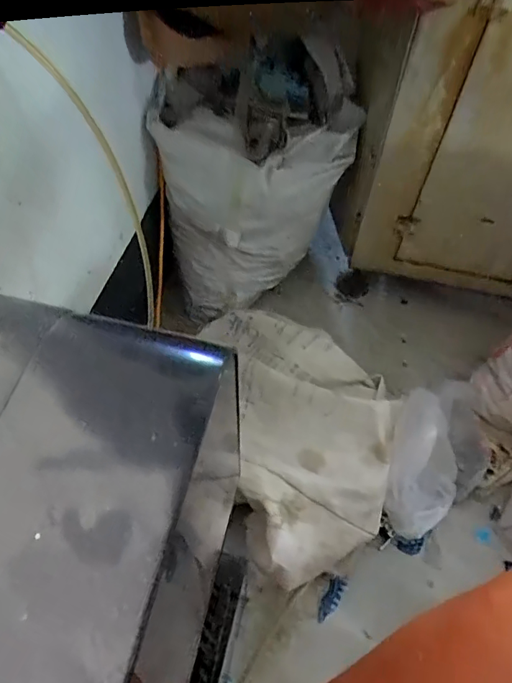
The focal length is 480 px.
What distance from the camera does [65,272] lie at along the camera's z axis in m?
0.911

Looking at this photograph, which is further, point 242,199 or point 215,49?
point 242,199

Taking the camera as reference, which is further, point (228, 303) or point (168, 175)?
point (228, 303)

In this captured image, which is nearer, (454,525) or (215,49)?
(215,49)

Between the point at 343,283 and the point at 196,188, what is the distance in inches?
20.67

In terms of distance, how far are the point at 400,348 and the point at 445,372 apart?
0.537 ft

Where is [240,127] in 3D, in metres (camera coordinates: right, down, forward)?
(-0.031, -0.422, 0.948)

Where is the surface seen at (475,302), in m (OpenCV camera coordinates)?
(0.585, -0.105, 1.281)

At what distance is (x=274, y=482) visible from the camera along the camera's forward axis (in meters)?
0.840

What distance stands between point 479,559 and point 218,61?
1141mm

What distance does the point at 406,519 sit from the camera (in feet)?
3.352

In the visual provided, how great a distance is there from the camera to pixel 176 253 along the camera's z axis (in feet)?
3.942

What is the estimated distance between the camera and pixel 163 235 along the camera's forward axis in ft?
3.824

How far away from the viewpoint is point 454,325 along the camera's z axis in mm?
1371

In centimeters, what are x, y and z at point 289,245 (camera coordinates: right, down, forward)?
(7.6, -21.6, 108.5)

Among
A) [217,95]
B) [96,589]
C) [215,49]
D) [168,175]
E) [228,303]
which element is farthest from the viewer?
[228,303]

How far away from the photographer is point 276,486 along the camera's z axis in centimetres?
83.6

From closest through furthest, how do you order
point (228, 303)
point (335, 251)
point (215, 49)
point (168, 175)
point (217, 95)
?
point (215, 49)
point (217, 95)
point (168, 175)
point (228, 303)
point (335, 251)

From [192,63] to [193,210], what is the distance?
0.897ft

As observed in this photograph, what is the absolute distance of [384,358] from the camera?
1283 millimetres

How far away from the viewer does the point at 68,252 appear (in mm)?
895

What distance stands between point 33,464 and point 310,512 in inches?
32.09

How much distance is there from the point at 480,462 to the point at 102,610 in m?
1.179
